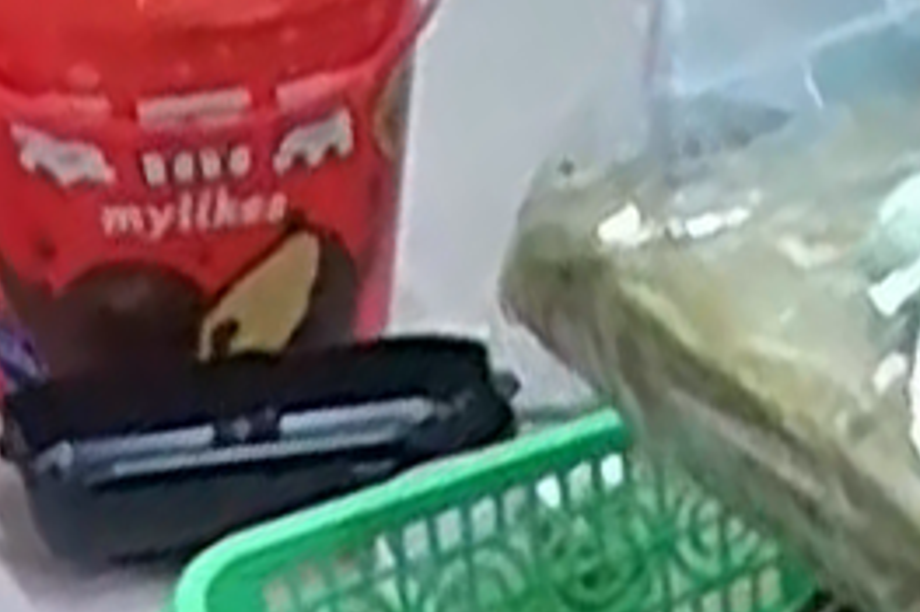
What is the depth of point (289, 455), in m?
0.53
